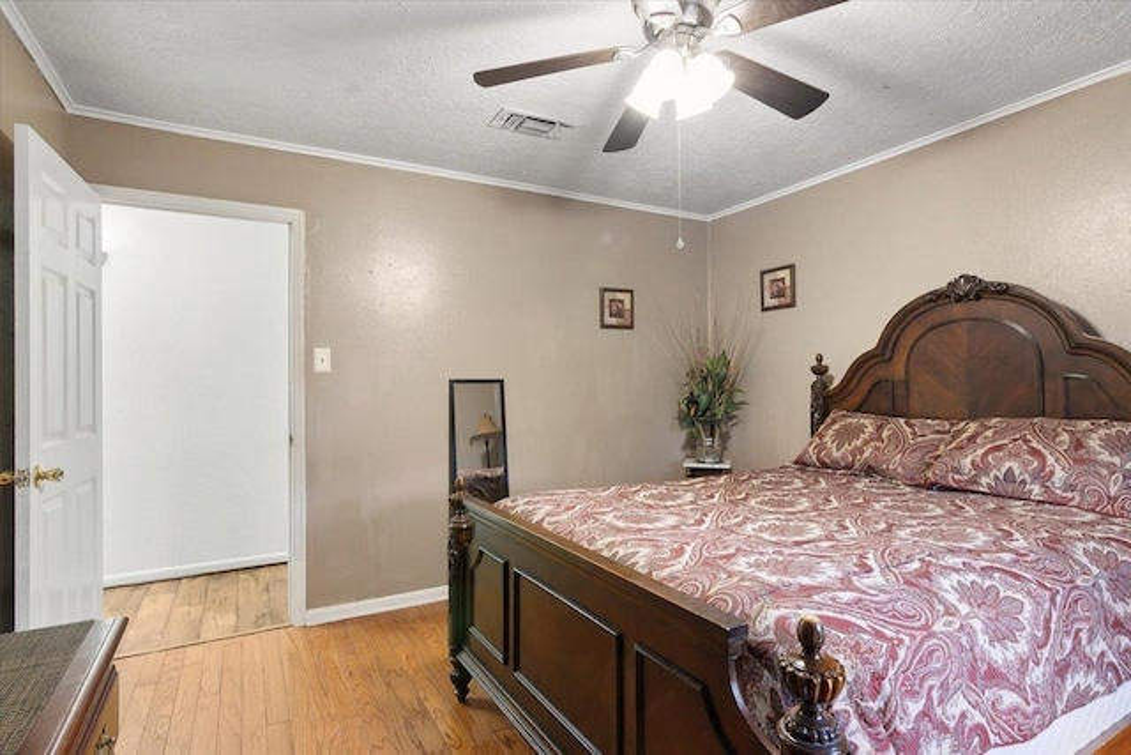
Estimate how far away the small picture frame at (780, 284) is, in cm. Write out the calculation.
Edges: (778, 266), (778, 310)
Actual size ≈ 28.9 cm
Size in pixels = 310 - 266 = 44 px
Focal length ≈ 610 px
Depth = focal length × actual size / size in pixels = 610 × 28.9 / 44 = 400.7 cm
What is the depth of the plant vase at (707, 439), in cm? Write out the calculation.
Edges: (709, 420), (709, 464)
Actual size ≈ 30.0 cm
Size in pixels = 464 - 420 = 44 px
Depth = focal length × actual size / size in pixels = 610 × 30.0 / 44 = 415.9 cm
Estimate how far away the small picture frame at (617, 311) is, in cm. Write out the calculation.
Edges: (617, 288), (617, 329)
Actual size ≈ 28.1 cm
Size in pixels = 329 - 288 = 41 px
Depth = focal length × actual size / size in pixels = 610 × 28.1 / 41 = 418.1 cm
